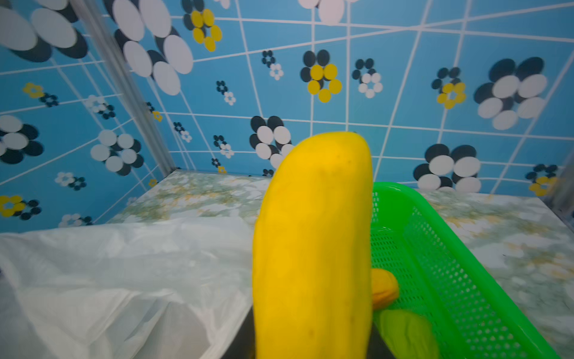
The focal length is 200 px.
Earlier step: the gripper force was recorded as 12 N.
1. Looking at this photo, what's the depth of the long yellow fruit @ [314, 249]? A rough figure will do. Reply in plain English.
Around 63 millimeters.
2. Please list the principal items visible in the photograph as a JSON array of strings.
["long yellow object", "green basket", "white plastic bag", "orange-yellow item", "rounded green item"]
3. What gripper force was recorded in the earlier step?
12 N
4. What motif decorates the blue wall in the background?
Flowers with rounded petals
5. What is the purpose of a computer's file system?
A file system organises how data is stored and retrieved on a storage device.
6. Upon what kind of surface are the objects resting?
A marbled countertop
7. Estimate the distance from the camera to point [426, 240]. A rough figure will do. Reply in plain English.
Around 331 millimeters.
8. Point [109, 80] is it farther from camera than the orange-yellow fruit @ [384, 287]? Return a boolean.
true
